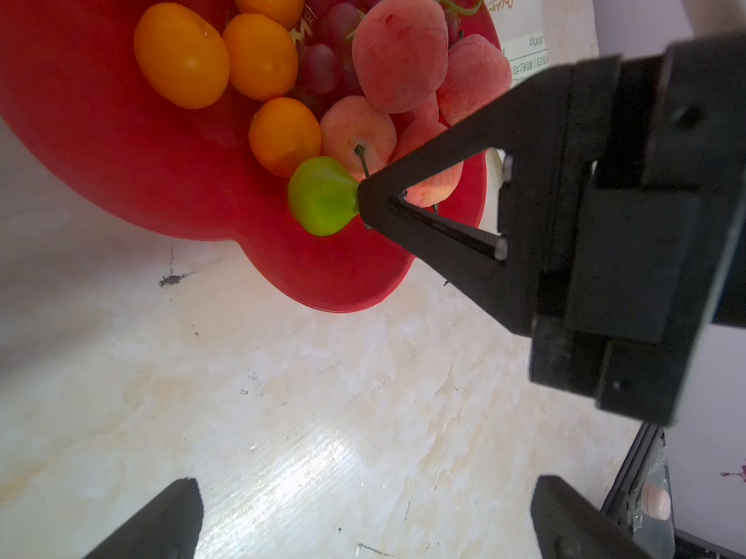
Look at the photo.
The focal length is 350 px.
1. In the camera view, which horizontal direction from the gripper is the green fruit @ 321,195 in?
A. right B. left
B
2. Approaching the red fruit bowl @ 84,119: gripper down or up in the image?
A. down B. up
B
3. What direction should the gripper shift laterally to get farther from the red fruit bowl @ 84,119?
A. left B. right
B
